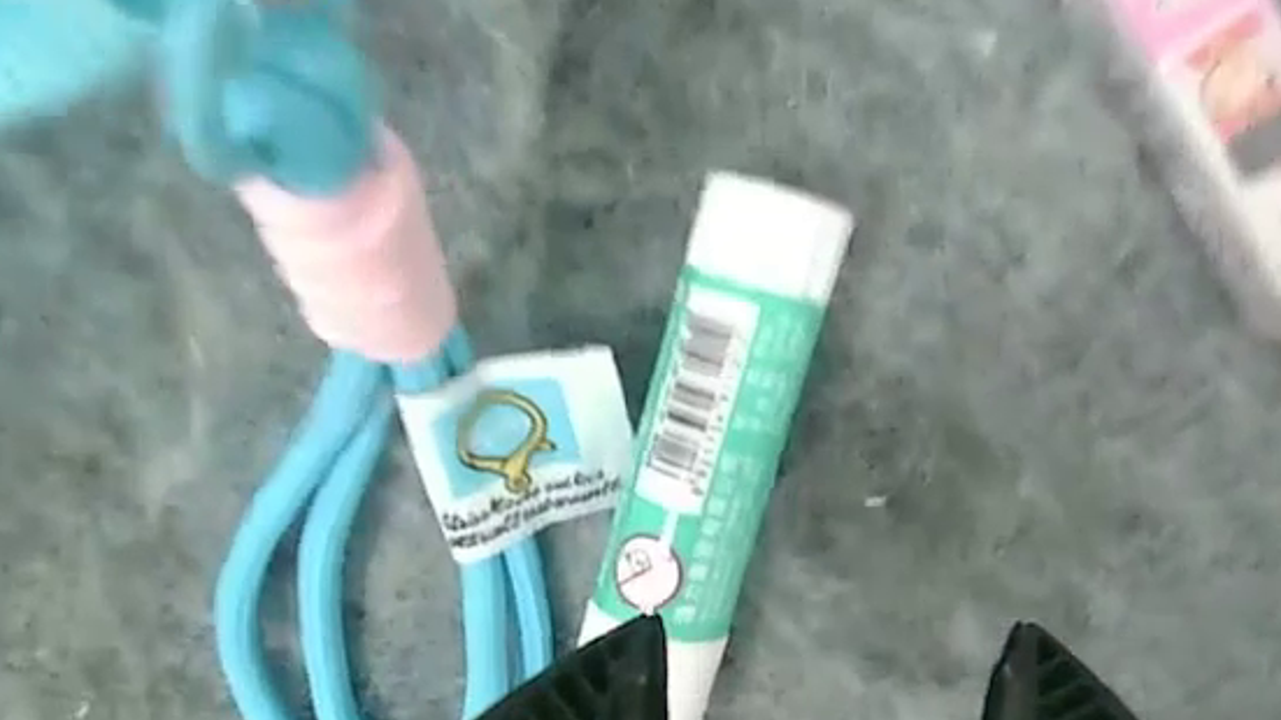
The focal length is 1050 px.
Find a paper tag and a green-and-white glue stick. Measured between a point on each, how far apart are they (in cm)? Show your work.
Paper tag: at (521, 442), depth ≈ 14.1 cm
Green-and-white glue stick: at (766, 249), depth ≈ 13.0 cm
Difference across the image ≈ 4.0 cm
Depth difference = 14.1 - 13.0 = 1.1 cm
Straight-line distance = √(difference across the image² + depth difference²) = √(4.0² + 1.1²) = 4.1 cm
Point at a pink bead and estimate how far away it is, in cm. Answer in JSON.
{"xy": [377, 284], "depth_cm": 10.8}
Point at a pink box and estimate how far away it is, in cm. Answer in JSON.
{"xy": [1265, 173], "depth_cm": 13.4}
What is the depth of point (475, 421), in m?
0.137
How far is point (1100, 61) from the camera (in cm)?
14.2
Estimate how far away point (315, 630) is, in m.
0.155
